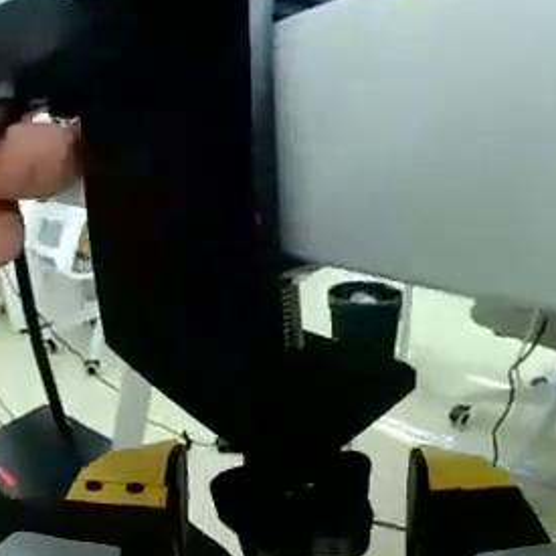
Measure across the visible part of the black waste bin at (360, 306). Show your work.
True size ≈ 22.7 cm
Edge pixels: (329, 311), (397, 321)
Size in the image = sqrt((397 - 329)^2 + (321 - 311)^2) = 69 px
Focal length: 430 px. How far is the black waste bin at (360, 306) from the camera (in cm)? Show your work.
Distance from the camera = focal length * true size / size in the image = 430 * 22.7 / 69 = 141.5 cm
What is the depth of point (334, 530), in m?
0.073
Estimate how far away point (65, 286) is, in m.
1.519
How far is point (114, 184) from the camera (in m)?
0.060
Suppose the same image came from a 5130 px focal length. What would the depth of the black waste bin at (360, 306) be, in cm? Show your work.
Distance from the camera = focal length * true size / size in the image = 5130 * 22.7 / 69 = 1687.7 cm
